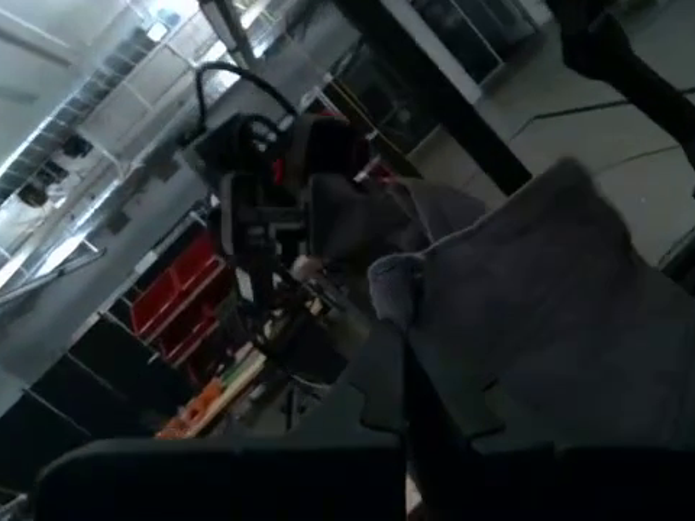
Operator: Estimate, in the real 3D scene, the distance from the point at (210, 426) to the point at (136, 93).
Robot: I'd say 2.99m.
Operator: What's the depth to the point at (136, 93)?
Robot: Around 4.15m.
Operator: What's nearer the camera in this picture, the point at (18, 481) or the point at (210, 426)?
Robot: The point at (210, 426) is the nearer one.
